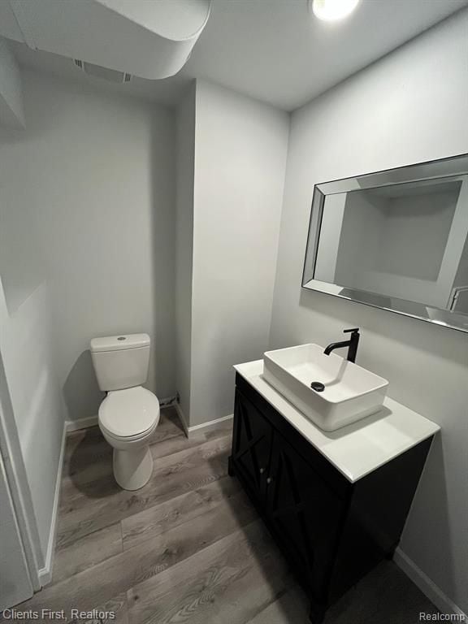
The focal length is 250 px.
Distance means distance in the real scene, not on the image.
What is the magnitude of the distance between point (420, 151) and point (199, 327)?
4.88 feet

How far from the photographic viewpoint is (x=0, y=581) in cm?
102

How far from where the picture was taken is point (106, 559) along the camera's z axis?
123 centimetres

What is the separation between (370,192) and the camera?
130cm

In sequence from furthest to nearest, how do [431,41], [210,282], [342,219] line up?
[210,282]
[342,219]
[431,41]

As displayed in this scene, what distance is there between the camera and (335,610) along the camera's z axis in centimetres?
110

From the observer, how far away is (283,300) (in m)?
1.96

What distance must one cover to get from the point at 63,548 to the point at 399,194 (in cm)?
237

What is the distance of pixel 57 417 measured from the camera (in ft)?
5.66

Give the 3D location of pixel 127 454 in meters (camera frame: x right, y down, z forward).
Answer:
(-0.65, 0.86, 1.54)

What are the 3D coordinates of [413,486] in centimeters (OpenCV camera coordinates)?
(82, 80, 116)

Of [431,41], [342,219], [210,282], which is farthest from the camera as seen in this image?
[210,282]

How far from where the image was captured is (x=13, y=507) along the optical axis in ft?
3.20

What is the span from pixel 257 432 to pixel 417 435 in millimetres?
717

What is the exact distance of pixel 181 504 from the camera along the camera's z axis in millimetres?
1496

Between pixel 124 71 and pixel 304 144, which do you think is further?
pixel 304 144

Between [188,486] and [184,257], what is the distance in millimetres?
1499

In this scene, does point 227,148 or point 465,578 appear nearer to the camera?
point 465,578

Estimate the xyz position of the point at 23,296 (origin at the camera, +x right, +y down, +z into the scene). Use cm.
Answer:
(-107, -8, 129)

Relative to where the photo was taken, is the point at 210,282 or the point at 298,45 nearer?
the point at 298,45

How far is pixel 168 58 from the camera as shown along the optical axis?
101 centimetres

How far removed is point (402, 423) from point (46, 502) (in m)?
1.74

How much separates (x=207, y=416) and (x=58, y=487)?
1.01 meters
